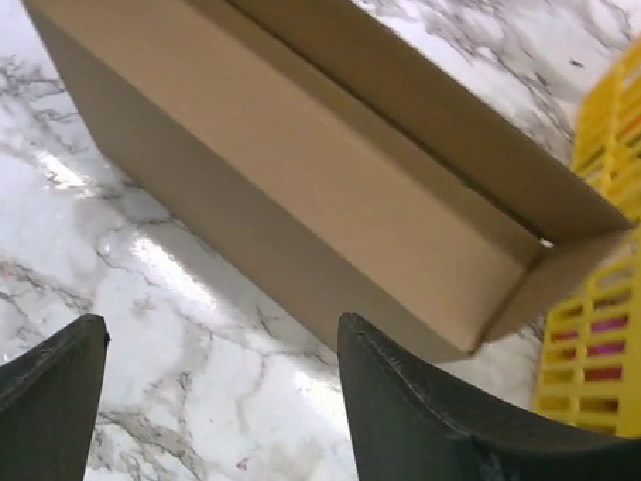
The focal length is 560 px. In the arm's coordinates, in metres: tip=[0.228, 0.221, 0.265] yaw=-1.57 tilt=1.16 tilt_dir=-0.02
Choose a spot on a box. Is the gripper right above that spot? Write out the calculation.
Box: pixel (359, 185)
Spot straight below the gripper: (215, 381)
Error right in the picture ~ 0.062 m
Error up in the picture ~ 0.074 m
Picture right, in the arm's axes = (cos(yaw), sin(yaw)) = (cos(-1.57), sin(-1.57)) = (0.001, -1.000)
Picture up, in the arm's axes = (-sin(yaw), cos(yaw)) = (1.000, 0.001)
Move = error right * picture right + error up * picture up = 0.062 * (0.001, -1.000) + 0.074 * (1.000, 0.001) = (0.074, -0.062) m
New position = tip + move = (0.228, 0.221) + (0.074, -0.062) = (0.302, 0.159) m
Length of the move = sqrt(0.074**2 + (-0.062)**2) = 0.097 m
Lined up (within 0.02 m)? 0.097 >= 0.02, so no
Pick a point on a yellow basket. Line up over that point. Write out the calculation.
Yellow basket: pixel (616, 342)
Spot straight below the gripper: (215, 381)
Error right in the picture ~ 0.224 m
Error up in the picture ~ 0.014 m
Picture right, in the arm's axes = (cos(yaw), sin(yaw)) = (cos(-1.57), sin(-1.57)) = (0.001, -1.000)
Picture up, in the arm's axes = (-sin(yaw), cos(yaw)) = (1.000, 0.001)
Move = error right * picture right + error up * picture up = 0.224 * (0.001, -1.000) + 0.014 * (1.000, 0.001) = (0.014, -0.224) m
New position = tip + move = (0.228, 0.221) + (0.014, -0.224) = (0.242, -0.003) m
Length of the move = sqrt(0.014**2 + (-0.224)**2) = 0.224 m
Lined up before moving (within 0.02 m)? 0.224 >= 0.02, so no
